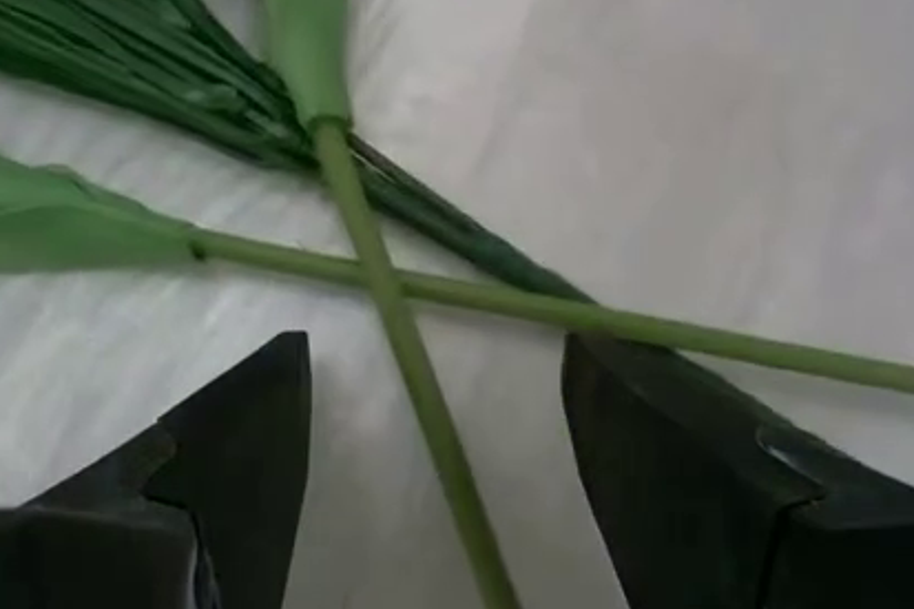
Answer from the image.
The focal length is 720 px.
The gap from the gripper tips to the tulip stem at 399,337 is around 10 millimeters.
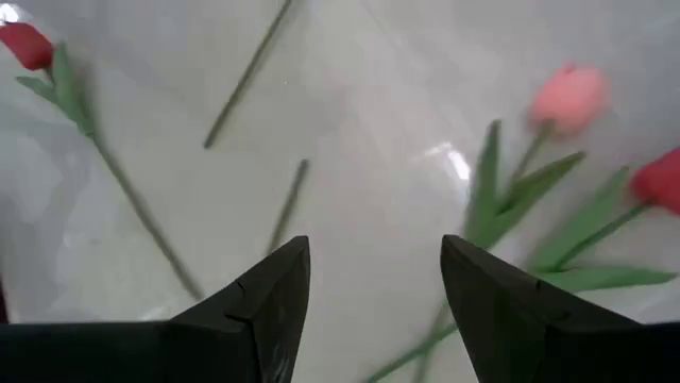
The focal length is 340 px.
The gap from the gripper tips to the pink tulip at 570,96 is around 178 millimeters.
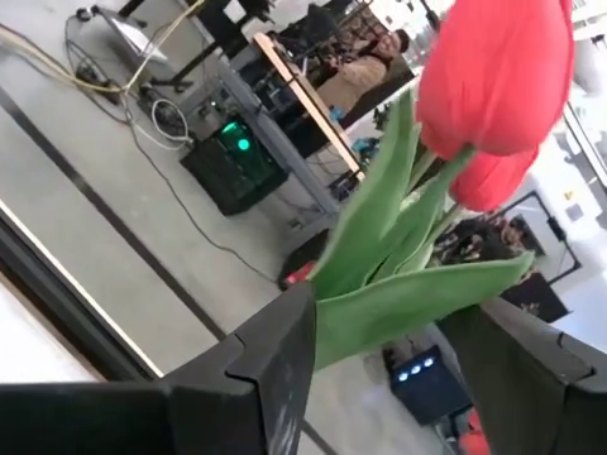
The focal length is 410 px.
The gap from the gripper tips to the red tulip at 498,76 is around 61 millimeters.
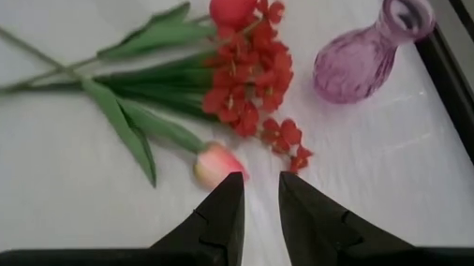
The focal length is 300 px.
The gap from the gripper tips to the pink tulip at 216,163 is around 121 millimeters.
